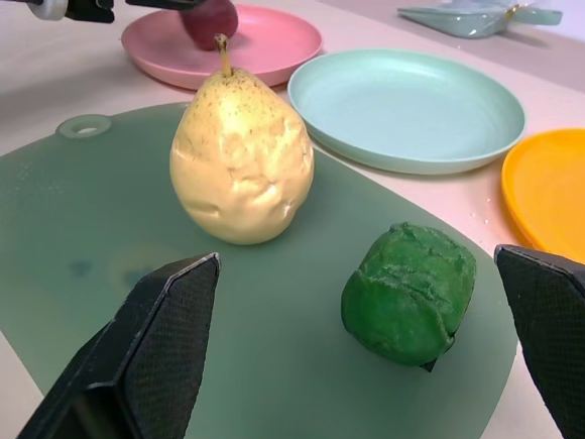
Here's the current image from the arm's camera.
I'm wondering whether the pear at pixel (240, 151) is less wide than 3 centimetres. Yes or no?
No

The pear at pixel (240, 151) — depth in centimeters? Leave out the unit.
17.3

